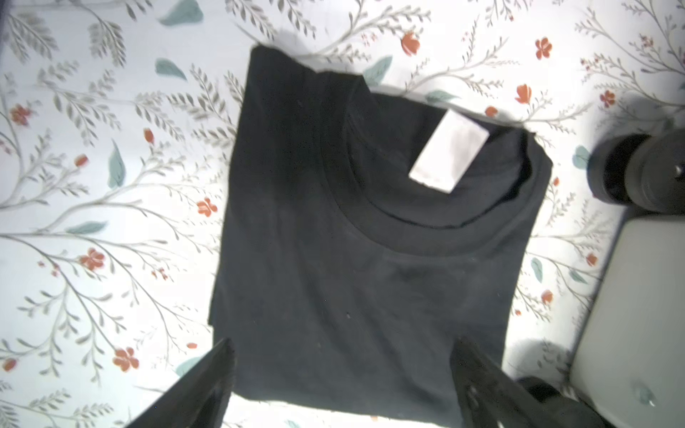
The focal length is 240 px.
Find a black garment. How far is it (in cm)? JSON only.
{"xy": [369, 266], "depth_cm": 18.1}
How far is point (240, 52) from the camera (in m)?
0.183
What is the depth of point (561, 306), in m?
0.219
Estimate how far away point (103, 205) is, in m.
0.179
